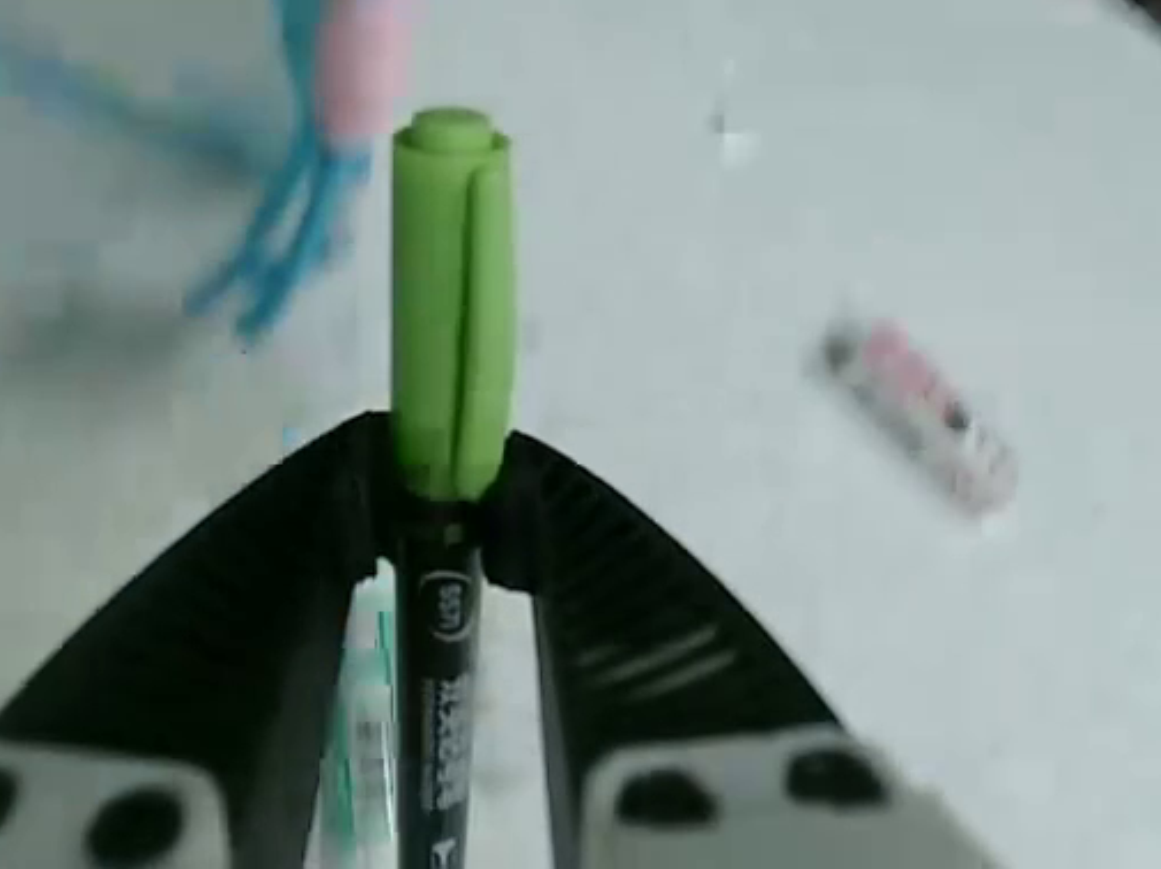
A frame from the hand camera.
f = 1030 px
What does the pink eraser measure lengthwise? Round it.
Answer: 7 cm
Could you estimate how far the pink eraser is from the camera? Round it.
Answer: 31 cm
